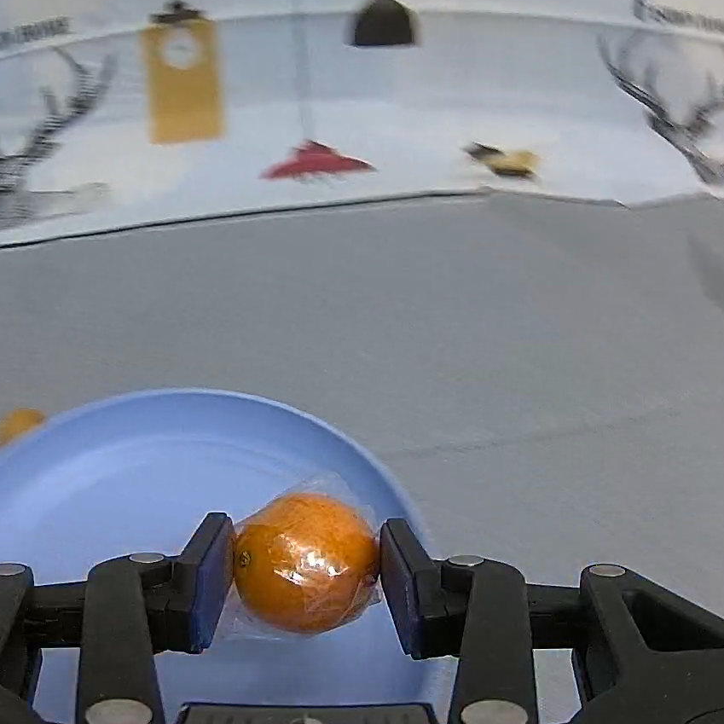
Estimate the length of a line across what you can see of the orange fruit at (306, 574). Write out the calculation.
Actual size ≈ 3.0 cm
Edges: (306, 493), (306, 633)
Size in pixels = 633 - 493 = 140 px
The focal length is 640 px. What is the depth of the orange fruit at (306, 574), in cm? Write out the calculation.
Depth = focal length * actual size / size in pixels = 640 * 3.0 / 140 = 13.7 cm
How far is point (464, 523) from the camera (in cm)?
25.1
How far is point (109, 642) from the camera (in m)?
0.072
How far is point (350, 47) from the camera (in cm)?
47.2
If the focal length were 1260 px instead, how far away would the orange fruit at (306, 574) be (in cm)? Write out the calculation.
Depth = focal length * actual size / size in pixels = 1260 * 3.0 / 140 = 27.0 cm
